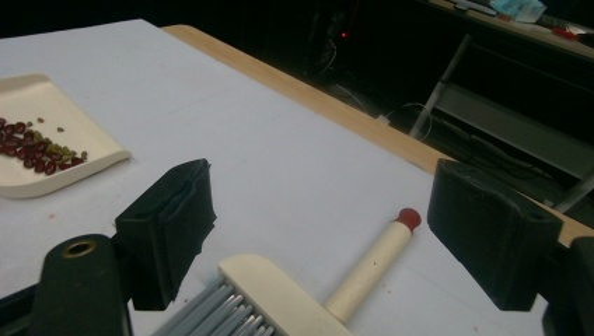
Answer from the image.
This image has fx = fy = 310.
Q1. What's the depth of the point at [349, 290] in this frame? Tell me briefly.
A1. Measured from the camera, the point at [349, 290] is 0.22 m away.

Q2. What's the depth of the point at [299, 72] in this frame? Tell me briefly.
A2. Measured from the camera, the point at [299, 72] is 1.70 m away.

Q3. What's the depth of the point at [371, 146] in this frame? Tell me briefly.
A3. Measured from the camera, the point at [371, 146] is 0.40 m away.

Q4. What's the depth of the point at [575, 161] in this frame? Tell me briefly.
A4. Measured from the camera, the point at [575, 161] is 1.38 m away.

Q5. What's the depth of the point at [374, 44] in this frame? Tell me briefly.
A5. Measured from the camera, the point at [374, 44] is 1.78 m away.

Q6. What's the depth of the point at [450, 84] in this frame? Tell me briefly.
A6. Measured from the camera, the point at [450, 84] is 1.50 m away.

